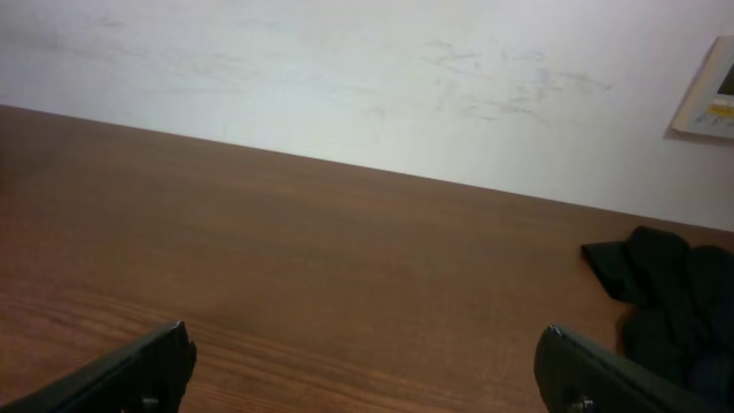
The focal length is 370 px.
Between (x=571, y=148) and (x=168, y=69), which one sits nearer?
(x=571, y=148)

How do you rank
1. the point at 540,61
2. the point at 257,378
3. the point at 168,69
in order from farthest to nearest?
the point at 168,69, the point at 540,61, the point at 257,378

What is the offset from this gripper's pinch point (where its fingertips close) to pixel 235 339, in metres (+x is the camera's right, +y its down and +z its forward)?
(-0.103, 0.074, 0.205)

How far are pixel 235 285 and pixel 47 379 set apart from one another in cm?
14.5

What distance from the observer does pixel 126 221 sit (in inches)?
16.67

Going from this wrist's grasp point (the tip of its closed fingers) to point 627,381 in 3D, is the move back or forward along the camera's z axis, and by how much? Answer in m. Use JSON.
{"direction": "back", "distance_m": 0.030}

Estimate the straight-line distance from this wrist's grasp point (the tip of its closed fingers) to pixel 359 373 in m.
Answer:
0.21

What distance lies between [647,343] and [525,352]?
121mm

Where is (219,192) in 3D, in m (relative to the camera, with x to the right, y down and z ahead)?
(-0.196, -0.018, 0.506)

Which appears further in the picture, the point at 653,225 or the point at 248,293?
the point at 653,225

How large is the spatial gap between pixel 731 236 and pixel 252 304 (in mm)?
705

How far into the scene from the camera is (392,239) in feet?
1.49

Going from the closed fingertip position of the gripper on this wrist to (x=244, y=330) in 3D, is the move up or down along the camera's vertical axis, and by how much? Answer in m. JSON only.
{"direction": "down", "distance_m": 0.070}

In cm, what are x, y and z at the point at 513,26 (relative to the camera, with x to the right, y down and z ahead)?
(20.5, -24.4, 50.7)

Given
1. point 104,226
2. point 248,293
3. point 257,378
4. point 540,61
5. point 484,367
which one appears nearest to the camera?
point 257,378

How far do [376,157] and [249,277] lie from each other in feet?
1.08

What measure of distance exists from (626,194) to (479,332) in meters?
0.42

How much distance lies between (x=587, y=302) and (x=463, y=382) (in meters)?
0.19

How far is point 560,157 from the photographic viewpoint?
576 mm

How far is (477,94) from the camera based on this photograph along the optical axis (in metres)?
0.55

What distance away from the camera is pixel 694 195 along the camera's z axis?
569 millimetres

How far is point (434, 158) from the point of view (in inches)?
24.04

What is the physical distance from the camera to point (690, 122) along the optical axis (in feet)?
1.70

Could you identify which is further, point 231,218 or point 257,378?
point 231,218

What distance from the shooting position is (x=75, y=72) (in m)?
0.64

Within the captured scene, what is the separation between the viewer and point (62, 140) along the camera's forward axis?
59.7cm

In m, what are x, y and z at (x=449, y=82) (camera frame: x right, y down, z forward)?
(0.127, -0.183, 0.553)
